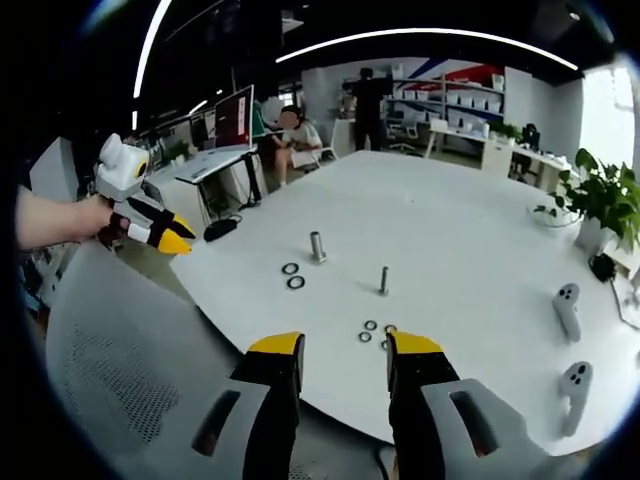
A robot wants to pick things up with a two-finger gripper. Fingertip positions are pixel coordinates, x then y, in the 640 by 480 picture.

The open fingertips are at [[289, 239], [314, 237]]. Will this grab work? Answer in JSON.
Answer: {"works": false, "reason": "misses"}

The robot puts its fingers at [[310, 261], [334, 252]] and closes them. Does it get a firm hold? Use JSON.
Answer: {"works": false, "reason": "misses"}

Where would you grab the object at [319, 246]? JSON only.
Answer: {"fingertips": [[304, 248], [330, 247]]}

